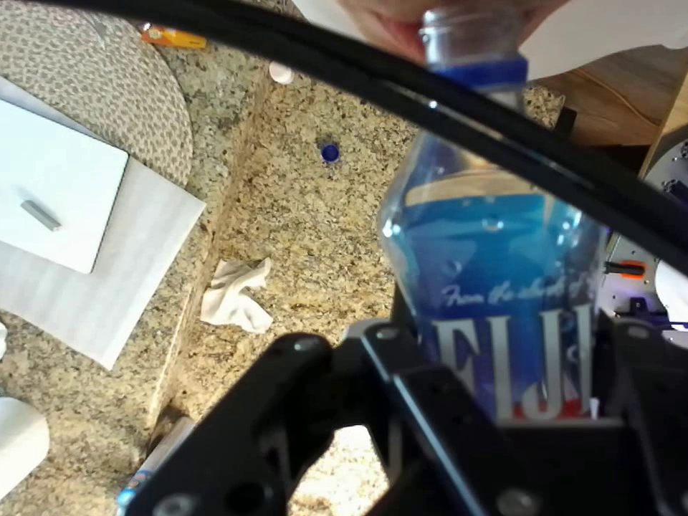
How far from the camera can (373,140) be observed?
90.0cm

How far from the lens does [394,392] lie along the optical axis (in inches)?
3.88

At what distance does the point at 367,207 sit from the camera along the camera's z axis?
3.033ft

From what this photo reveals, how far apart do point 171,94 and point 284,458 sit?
2.515 feet

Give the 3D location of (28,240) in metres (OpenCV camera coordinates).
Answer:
(-0.465, -0.026, 0.825)

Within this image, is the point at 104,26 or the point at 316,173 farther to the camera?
the point at 316,173

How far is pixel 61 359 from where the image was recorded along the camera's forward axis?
87.2 cm

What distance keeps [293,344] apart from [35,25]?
0.850 metres

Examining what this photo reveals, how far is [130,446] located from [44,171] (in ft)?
1.482

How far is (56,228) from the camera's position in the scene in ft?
2.688

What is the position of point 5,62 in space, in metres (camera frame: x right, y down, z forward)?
(-0.474, -0.276, 0.789)

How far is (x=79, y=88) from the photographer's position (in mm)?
789

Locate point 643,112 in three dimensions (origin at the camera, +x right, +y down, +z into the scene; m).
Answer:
(0.909, -0.443, 1.519)

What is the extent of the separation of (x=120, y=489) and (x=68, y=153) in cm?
55.0

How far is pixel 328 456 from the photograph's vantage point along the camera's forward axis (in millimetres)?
1031

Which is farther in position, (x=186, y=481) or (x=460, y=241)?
(x=460, y=241)

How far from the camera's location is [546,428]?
0.093 m

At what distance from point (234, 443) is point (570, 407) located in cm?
9.0

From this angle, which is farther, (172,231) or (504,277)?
(172,231)

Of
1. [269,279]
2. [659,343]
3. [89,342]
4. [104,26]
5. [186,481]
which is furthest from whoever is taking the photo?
[269,279]

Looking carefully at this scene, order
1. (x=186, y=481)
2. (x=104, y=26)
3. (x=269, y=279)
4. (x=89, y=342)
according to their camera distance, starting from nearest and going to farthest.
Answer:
(x=186, y=481), (x=104, y=26), (x=89, y=342), (x=269, y=279)

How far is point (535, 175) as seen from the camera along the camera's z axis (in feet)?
0.362

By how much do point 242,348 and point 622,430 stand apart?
0.938m
